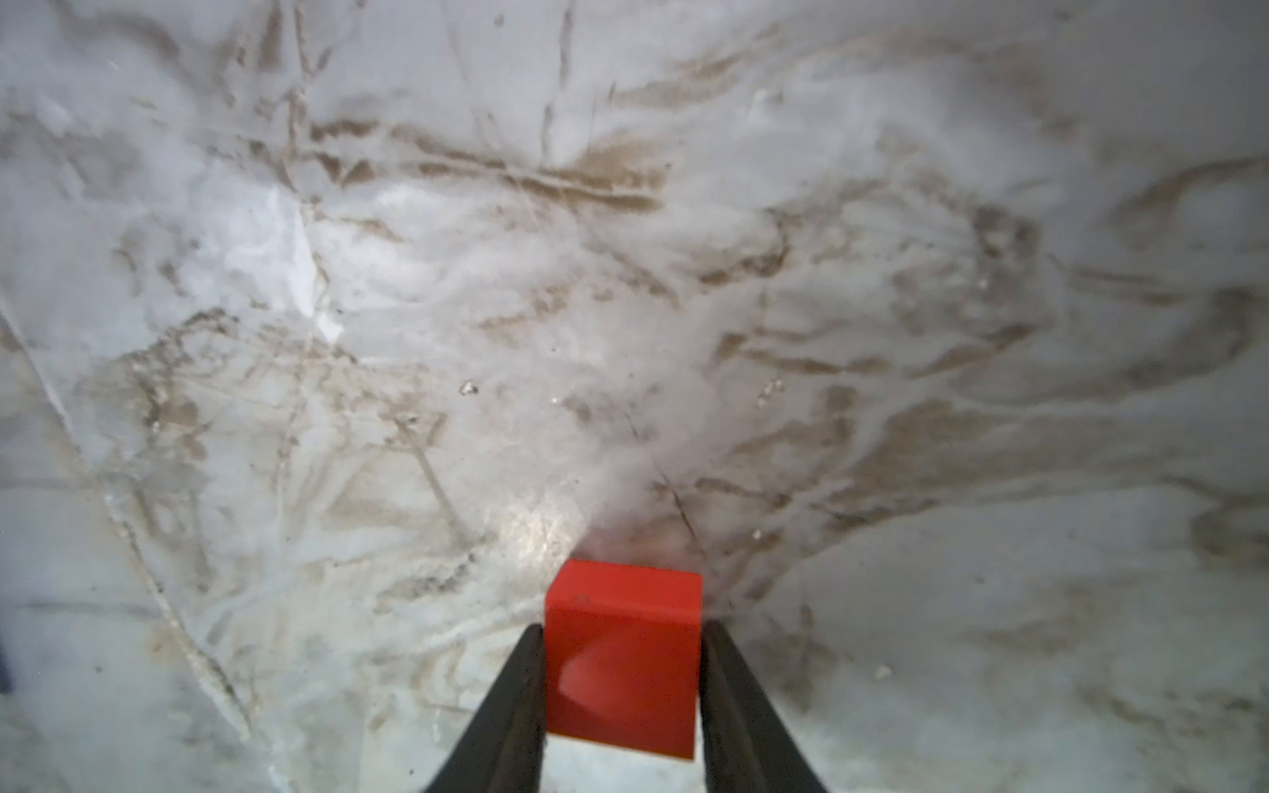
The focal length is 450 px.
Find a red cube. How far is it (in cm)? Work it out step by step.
Pixel: (623, 615)
Edges: (546, 653), (699, 663)
Size in pixels = sqrt((699 - 546)**2 + (663 - 653)**2) = 153 px
True size ~ 2.9 cm
Distance from the camera = focal length * true size / size in pixels = 450 * 2.9 / 153 = 8.5 cm
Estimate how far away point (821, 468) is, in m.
0.087
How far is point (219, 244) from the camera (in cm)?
10.6
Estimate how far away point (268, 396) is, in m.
0.110
